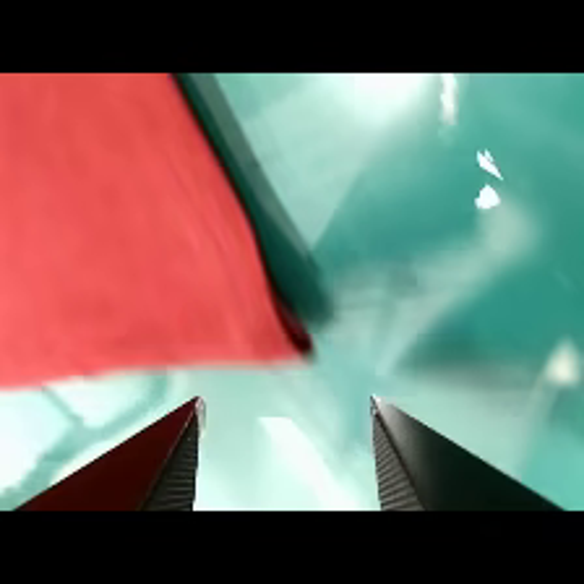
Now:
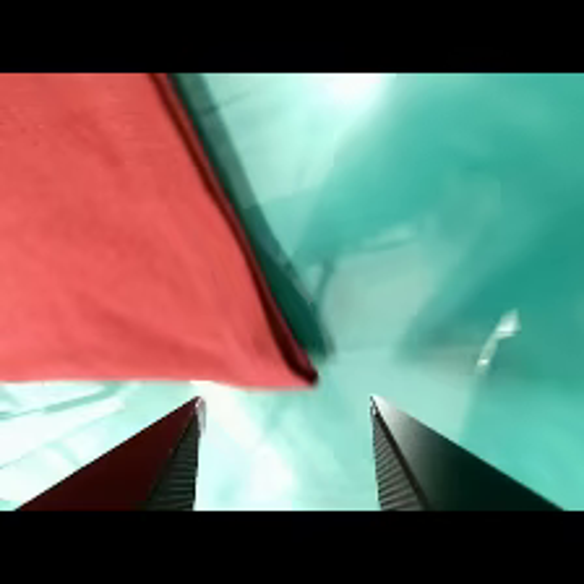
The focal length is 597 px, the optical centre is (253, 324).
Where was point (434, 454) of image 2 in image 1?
on the gripper
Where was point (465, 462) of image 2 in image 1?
on the gripper
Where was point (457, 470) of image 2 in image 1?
on the gripper
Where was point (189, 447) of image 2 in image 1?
on the gripper
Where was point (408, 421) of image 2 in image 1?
on the gripper
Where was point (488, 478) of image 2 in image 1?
on the gripper
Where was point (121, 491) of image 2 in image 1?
on the gripper
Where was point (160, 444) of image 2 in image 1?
on the gripper
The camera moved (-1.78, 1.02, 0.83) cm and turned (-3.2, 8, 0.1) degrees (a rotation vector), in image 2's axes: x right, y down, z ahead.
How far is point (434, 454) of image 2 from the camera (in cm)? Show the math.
In image 1: it moves with the camera, so can't triangulate
Estimated depth ≈ 12.5 cm
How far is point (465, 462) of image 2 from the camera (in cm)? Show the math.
In image 1: it moves with the camera, so can't triangulate
Estimated depth ≈ 12.1 cm
